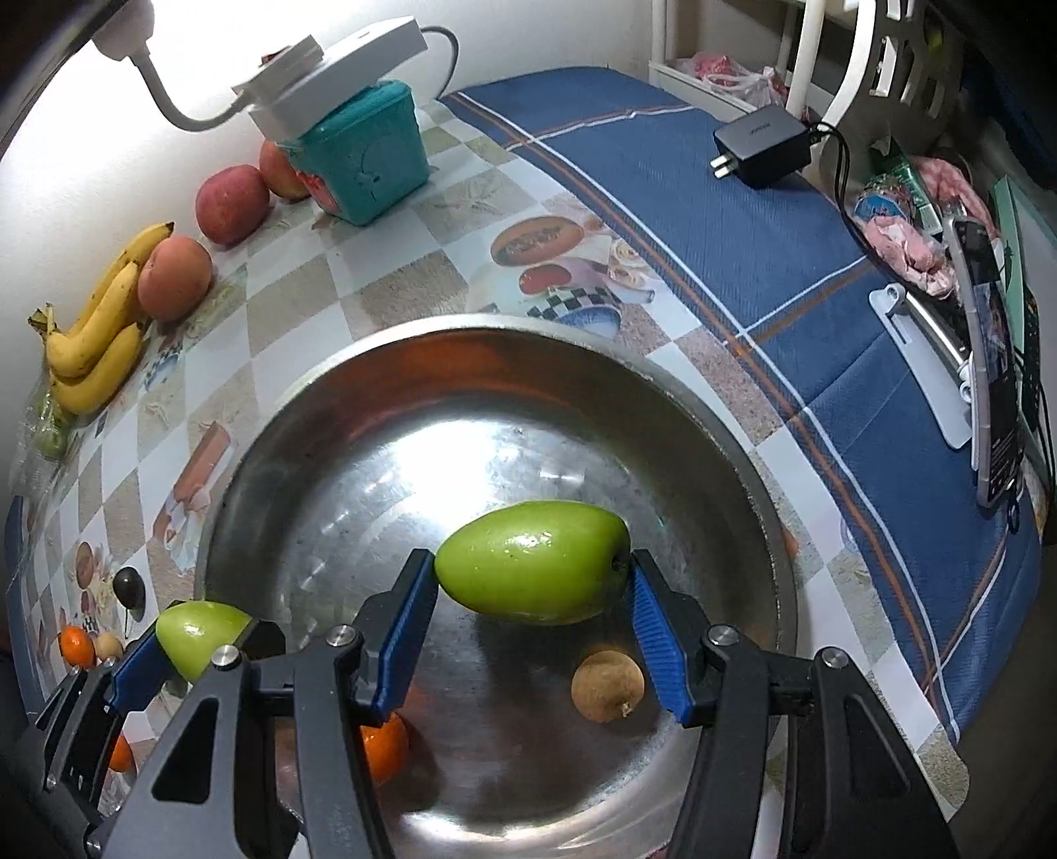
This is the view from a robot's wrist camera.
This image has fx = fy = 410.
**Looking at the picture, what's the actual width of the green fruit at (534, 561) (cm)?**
3.3 cm.

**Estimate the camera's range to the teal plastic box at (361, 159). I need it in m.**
0.185 m.

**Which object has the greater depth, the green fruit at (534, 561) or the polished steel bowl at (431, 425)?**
The polished steel bowl.

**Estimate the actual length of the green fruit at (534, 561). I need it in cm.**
5.4 cm.

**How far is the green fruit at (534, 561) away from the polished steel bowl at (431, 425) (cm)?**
9.4 cm.

